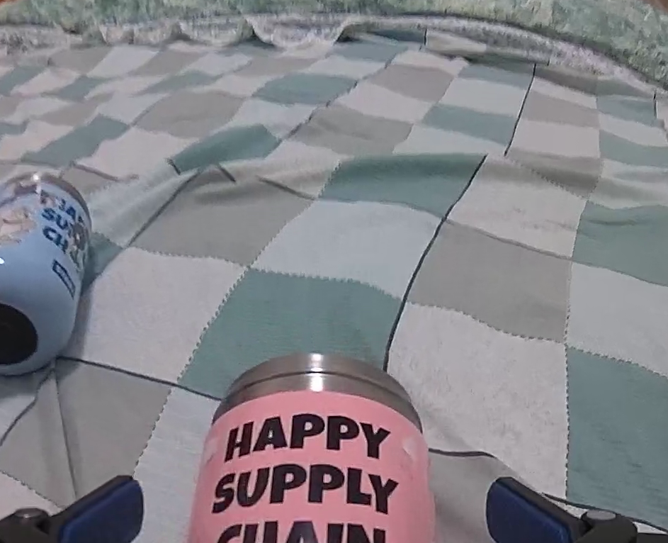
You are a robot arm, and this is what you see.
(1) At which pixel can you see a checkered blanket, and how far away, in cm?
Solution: <457, 270>, 34.3 centimeters
